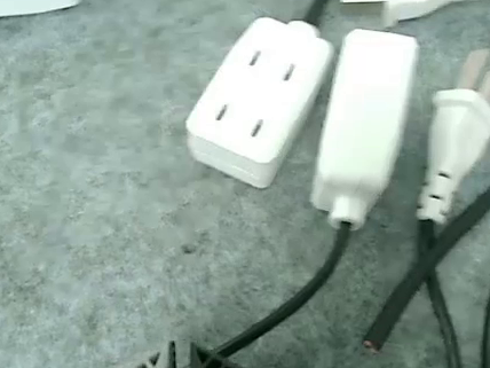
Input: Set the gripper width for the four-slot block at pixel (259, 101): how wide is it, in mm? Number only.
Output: 28
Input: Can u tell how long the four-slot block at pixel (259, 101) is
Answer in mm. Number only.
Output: 49
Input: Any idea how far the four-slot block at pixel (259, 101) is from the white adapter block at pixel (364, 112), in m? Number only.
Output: 0.029
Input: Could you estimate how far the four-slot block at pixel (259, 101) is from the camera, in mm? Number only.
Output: 141
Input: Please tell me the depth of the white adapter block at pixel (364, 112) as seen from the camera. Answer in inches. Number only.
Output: 5.0
